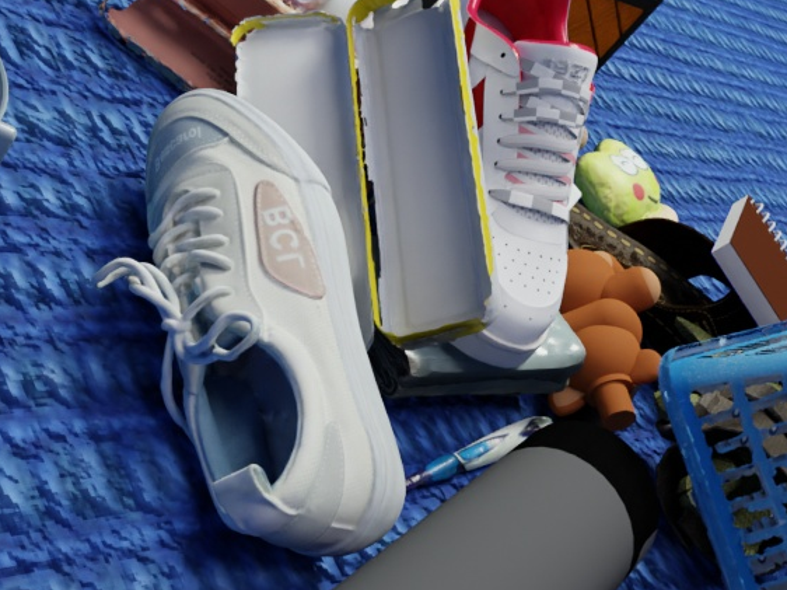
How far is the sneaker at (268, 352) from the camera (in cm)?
55.8
